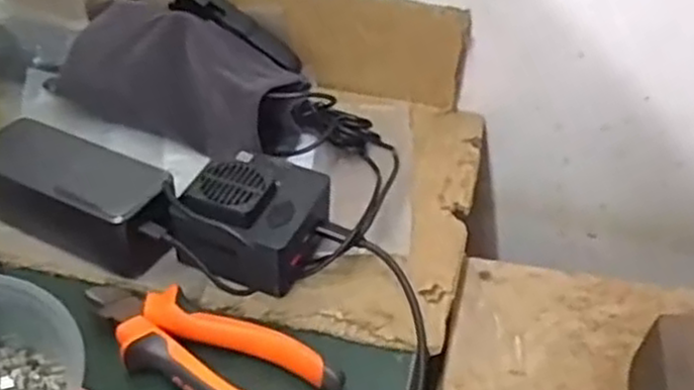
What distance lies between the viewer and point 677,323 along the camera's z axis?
0.414 metres

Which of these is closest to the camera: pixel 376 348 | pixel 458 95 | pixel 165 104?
pixel 376 348

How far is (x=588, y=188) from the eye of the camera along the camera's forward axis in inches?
24.66

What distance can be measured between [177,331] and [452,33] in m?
0.291

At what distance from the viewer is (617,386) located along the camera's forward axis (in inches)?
17.48

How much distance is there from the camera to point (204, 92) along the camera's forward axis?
1.720 ft

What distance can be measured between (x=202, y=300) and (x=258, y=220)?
0.195ft

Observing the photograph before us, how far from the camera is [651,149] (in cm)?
58.6

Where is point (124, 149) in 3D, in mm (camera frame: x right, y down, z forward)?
(-159, -33, 540)

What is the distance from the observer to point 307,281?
463mm

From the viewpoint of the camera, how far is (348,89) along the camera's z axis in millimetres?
604

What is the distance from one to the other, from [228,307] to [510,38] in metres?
0.281

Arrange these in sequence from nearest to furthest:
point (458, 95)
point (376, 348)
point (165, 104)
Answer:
1. point (376, 348)
2. point (165, 104)
3. point (458, 95)

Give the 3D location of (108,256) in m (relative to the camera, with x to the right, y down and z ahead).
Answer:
(-0.142, 0.036, 0.448)

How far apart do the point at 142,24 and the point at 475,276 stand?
0.293 metres

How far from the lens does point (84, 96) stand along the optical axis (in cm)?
55.9

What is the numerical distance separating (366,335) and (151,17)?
11.04 inches

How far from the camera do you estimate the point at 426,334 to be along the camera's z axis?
435 mm

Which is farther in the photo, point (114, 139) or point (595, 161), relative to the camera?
point (595, 161)

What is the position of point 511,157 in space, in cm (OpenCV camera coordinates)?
(13.3, -3.1, 62.3)

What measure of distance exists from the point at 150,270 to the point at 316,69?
0.728 ft

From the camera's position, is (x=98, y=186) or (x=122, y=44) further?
(x=122, y=44)

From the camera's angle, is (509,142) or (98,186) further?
(509,142)
